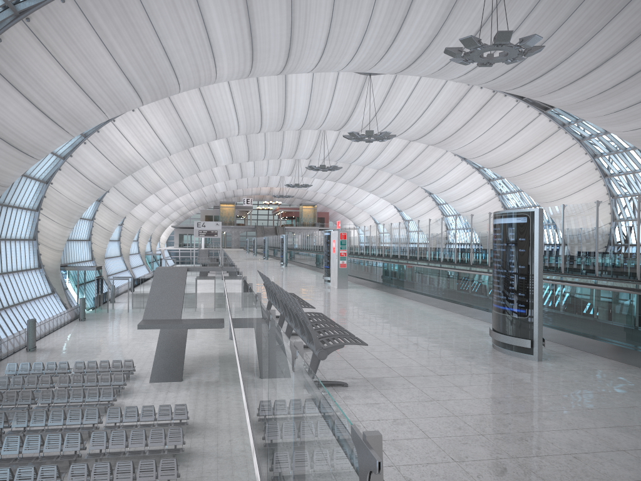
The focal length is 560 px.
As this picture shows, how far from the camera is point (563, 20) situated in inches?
1098

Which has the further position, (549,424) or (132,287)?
(132,287)

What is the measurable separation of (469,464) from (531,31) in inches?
1163

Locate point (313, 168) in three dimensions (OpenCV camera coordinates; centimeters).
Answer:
(-69, -757, 5866)

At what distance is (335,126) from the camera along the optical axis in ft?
164

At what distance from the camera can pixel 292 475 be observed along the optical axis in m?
2.03

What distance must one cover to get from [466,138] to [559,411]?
4749 cm

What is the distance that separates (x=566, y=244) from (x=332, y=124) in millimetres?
40569

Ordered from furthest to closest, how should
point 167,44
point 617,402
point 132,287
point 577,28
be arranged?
point 132,287, point 577,28, point 167,44, point 617,402

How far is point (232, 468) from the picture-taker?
15749 mm

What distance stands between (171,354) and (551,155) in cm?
3735

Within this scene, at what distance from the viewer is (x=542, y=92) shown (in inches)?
1377

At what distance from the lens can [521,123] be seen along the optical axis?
46.6 m

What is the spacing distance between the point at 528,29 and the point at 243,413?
76.4ft

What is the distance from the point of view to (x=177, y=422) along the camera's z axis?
18489mm

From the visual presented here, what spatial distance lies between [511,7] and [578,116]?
14504mm

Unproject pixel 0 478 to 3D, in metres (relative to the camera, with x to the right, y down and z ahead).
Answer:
(-7.85, 5.83, 13.62)

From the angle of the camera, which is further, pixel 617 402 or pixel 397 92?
pixel 397 92

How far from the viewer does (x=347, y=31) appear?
91.8 feet

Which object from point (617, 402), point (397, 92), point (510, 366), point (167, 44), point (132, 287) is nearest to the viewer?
point (617, 402)

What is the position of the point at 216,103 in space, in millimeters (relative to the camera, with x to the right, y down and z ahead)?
(-8003, -10503, 42627)

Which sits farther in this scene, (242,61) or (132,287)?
(132,287)

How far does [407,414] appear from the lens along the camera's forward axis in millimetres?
4661
